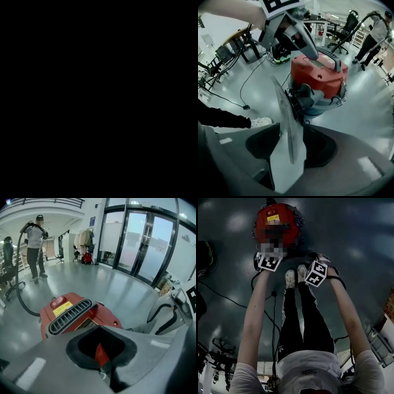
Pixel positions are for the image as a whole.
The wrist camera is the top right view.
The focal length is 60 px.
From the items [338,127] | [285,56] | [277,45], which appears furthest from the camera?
[285,56]

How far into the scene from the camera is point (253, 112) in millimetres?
517

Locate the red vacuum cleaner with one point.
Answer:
[320, 74]

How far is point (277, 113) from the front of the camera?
51.9 centimetres

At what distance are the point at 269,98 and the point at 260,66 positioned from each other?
71.2 cm

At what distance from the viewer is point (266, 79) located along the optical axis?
69.1 centimetres

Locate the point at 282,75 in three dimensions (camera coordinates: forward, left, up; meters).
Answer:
(0.713, 0.182, 0.294)

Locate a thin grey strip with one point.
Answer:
[287,126]

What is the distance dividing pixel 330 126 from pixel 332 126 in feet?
0.058

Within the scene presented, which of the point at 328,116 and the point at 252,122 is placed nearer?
the point at 252,122

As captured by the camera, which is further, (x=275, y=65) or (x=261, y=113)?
(x=275, y=65)

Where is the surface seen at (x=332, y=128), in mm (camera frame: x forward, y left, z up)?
(448, -338, -281)

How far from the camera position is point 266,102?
56.2 centimetres

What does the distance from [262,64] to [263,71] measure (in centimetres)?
21.4

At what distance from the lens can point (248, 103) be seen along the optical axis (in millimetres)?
555

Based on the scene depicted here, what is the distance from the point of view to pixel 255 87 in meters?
0.644

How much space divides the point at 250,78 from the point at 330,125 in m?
1.209

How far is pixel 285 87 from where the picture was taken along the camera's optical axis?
2.082 feet

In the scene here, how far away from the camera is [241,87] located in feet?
2.157
